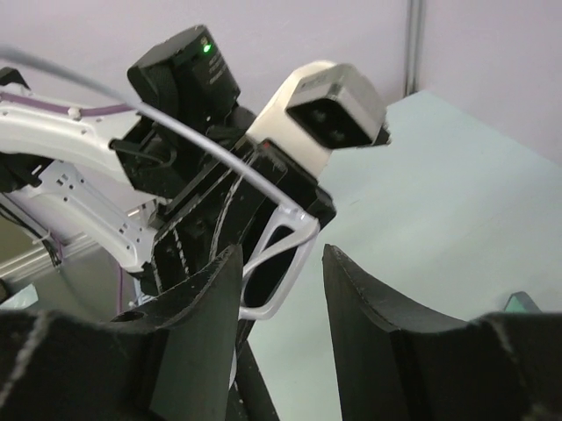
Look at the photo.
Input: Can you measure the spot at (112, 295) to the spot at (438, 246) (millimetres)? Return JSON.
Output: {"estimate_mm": 650}
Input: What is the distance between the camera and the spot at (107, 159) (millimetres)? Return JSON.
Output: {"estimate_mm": 320}
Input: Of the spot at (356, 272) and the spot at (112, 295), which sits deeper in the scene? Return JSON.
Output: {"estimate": "spot at (112, 295)"}
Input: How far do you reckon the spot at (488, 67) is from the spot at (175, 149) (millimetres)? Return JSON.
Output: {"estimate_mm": 746}
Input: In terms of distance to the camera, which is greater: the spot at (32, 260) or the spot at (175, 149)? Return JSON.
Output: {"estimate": "spot at (32, 260)"}
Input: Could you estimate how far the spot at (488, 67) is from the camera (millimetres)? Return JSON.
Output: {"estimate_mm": 738}
